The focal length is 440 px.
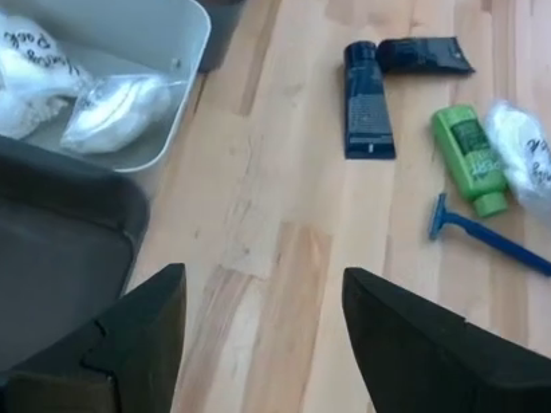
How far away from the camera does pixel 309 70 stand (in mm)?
399

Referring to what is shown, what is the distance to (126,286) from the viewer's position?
0.290 metres

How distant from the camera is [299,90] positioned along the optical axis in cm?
38.9

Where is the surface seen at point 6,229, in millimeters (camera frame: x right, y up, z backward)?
(-186, -16, -280)

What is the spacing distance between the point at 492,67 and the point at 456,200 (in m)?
0.163

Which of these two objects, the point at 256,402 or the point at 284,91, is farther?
the point at 284,91

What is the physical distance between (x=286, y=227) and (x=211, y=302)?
0.082m

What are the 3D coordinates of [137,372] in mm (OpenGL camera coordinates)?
(-21, -26, -65)

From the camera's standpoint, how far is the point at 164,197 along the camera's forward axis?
0.322 meters

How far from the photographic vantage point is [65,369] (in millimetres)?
56

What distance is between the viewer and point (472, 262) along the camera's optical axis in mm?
371

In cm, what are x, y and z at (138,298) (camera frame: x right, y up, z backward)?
(-2.7, -1.8, -8.2)

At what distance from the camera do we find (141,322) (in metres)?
0.072

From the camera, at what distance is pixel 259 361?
11.78 inches

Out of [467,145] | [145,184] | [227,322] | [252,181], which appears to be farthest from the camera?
[467,145]

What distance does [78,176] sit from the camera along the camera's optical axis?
242 mm

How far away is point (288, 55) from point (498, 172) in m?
0.202

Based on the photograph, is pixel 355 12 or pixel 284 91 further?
pixel 355 12

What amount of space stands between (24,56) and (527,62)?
0.471 metres

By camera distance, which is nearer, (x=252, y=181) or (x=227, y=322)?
(x=227, y=322)

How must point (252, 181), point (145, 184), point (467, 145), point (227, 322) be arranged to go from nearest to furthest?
point (145, 184) → point (227, 322) → point (252, 181) → point (467, 145)

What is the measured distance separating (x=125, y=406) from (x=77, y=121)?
24.9cm

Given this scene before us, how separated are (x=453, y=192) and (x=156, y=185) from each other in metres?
0.252
